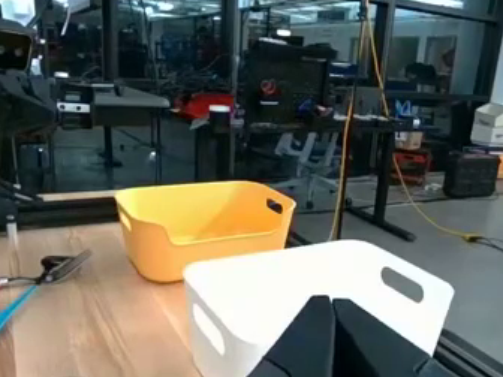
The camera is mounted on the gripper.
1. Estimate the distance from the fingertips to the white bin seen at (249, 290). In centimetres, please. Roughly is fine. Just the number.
33
